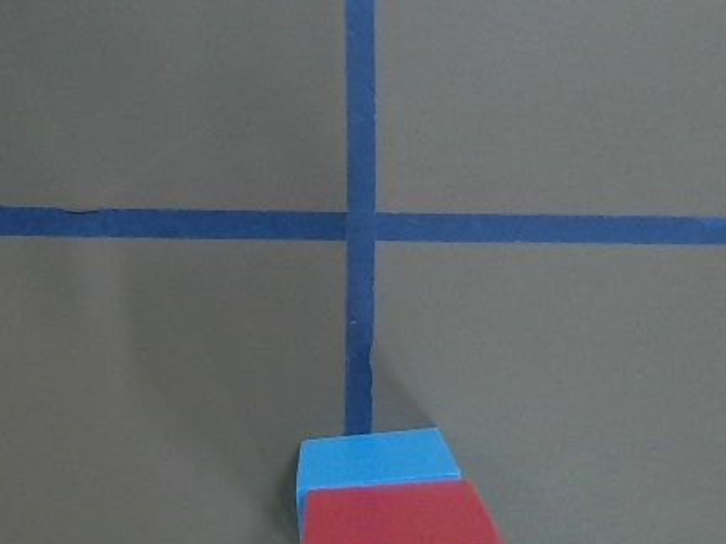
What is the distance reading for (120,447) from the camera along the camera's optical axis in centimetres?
27.7

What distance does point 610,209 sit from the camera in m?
0.277

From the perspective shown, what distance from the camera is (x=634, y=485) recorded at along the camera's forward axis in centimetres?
28.6

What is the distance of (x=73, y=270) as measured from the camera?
272mm

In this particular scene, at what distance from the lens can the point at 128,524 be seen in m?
0.280

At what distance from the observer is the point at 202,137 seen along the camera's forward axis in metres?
0.270

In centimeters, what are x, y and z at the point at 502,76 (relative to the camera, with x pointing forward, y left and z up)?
(27.2, -4.8, 6.7)

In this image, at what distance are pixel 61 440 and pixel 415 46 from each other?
18.5 centimetres

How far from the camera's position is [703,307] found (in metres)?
0.282

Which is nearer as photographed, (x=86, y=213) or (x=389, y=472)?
(x=389, y=472)

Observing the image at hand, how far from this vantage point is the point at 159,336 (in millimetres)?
275

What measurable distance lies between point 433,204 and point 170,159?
92 mm

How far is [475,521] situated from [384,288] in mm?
96

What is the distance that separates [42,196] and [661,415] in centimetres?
23.3

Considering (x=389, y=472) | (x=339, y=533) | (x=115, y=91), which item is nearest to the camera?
(x=339, y=533)

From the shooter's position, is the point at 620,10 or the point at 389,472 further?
the point at 620,10

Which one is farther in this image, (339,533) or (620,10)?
(620,10)

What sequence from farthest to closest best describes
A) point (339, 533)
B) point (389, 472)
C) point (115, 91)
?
point (115, 91) → point (389, 472) → point (339, 533)

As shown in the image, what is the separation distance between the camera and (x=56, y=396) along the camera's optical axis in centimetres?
27.5

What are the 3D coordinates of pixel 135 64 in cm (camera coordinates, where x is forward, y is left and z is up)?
(26.7, 7.6, 7.0)

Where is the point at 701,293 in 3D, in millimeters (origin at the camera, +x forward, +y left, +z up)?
(281, -123, -8)

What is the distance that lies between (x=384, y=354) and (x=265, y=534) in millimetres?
79

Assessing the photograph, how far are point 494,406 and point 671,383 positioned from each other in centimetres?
6.6
